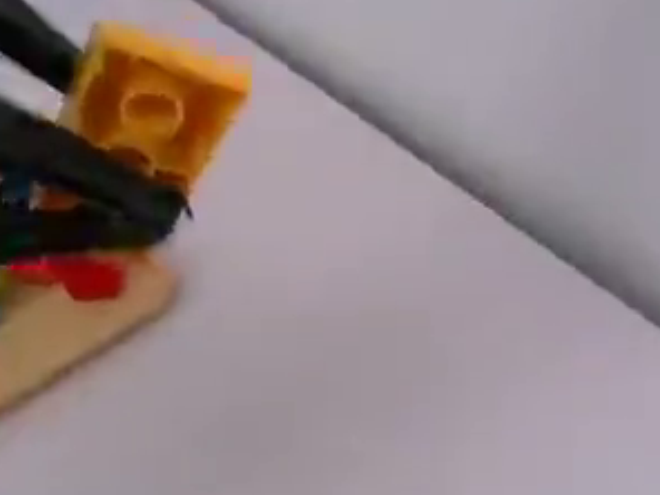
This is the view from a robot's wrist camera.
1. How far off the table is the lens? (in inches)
The camera is at 15.1 inches.
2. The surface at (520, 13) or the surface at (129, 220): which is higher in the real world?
The surface at (129, 220) is higher.
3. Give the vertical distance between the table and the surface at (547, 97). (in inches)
Its height is 3.0 inches.
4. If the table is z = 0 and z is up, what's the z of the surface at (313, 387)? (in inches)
Its height is 0.0 inches.
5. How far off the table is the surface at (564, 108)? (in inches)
Its height is 3.0 inches.
